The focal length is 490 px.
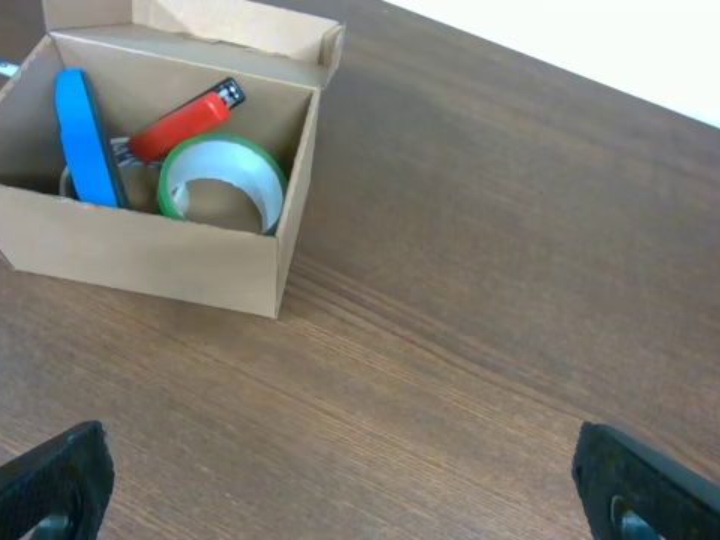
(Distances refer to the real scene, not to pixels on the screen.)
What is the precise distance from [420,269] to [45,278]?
0.282 m

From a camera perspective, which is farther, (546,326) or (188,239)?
(546,326)

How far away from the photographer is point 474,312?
388 mm

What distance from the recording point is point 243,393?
32.4 cm

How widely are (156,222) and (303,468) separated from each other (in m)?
0.175

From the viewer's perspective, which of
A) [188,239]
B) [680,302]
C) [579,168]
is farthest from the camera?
[579,168]

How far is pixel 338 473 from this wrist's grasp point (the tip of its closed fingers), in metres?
0.234

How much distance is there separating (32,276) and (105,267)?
6.9 centimetres

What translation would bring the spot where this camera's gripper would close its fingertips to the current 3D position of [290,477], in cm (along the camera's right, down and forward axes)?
(-4.1, 9.5, 20.8)

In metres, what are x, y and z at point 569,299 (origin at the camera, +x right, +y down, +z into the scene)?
(0.175, 0.025, 0.412)

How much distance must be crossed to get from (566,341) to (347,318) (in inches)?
6.91

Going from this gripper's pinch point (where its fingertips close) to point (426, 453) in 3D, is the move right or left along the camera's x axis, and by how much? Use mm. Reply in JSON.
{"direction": "right", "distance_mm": 47}

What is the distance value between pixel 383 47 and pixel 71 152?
36.9 cm

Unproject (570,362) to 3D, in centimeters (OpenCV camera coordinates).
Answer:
(16.3, 7.1, 38.0)

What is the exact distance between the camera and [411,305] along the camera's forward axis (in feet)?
1.253

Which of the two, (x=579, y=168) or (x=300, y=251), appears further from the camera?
(x=579, y=168)

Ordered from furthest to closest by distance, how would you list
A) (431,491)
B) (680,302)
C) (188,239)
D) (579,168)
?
(579,168), (680,302), (431,491), (188,239)

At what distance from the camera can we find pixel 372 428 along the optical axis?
1.076ft

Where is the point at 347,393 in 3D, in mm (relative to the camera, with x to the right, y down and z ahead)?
(-9, 85, 337)

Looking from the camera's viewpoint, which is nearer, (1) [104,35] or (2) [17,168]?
(2) [17,168]

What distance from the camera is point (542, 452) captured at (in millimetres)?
339

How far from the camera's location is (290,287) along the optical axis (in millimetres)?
372

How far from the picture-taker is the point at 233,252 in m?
0.282

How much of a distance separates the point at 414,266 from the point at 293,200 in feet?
0.441

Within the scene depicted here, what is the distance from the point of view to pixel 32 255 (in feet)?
1.038

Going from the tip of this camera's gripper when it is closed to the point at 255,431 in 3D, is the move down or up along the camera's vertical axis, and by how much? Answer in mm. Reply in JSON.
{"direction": "down", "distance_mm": 70}

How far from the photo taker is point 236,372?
33.0 centimetres
